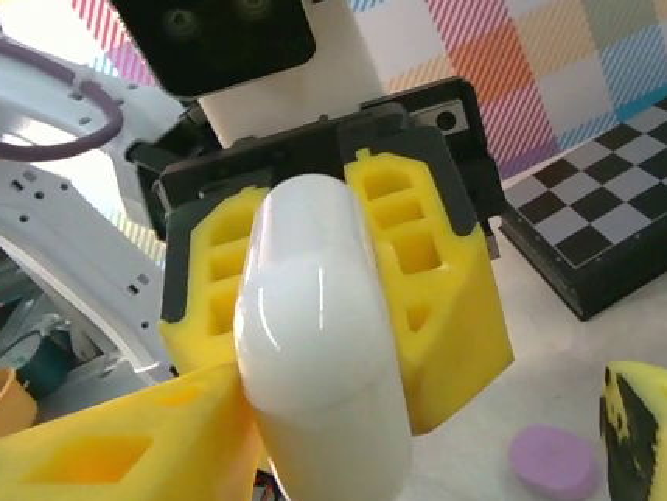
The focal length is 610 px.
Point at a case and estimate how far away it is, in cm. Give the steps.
Position in the image: (319, 364)
Opposite edges: (238, 370), (393, 337)
Span in the image = sqrt((393 - 238)^2 + (370 - 337)^2) = 158 px
Real span: about 2.2 cm
Depth = focal length * real span / span in the image = 610 * 2.2 / 158 = 8.5 cm
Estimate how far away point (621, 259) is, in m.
0.513
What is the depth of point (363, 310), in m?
0.085
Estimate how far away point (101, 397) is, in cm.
72.9
